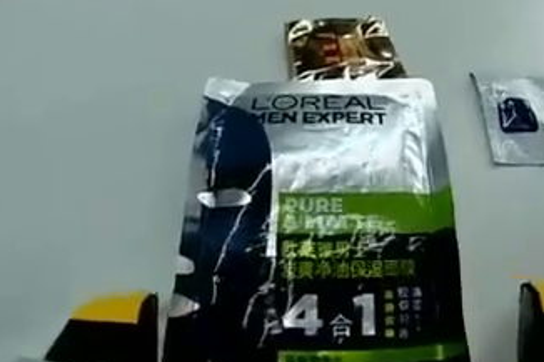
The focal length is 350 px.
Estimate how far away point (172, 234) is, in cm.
14.0
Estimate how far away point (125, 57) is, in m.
0.211
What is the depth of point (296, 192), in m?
0.134
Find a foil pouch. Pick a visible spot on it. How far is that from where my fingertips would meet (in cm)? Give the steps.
Where the fingertips would meet: at (315, 266), depth ~ 12.4 cm
Foil pouch: at (327, 47), depth ~ 19.6 cm
Forward = object depth - fingertip depth = 19.6 - 12.4 = 7.2 cm
Right of the fingertips ~ 0.6 cm
Down from the fingertips ~ -9.8 cm
Total distance = sqrt(forward**2 + right**2 + down**2) = sqrt(7.2**2 + 0.6**2 + (-9.8)**2) = 12.2 cm
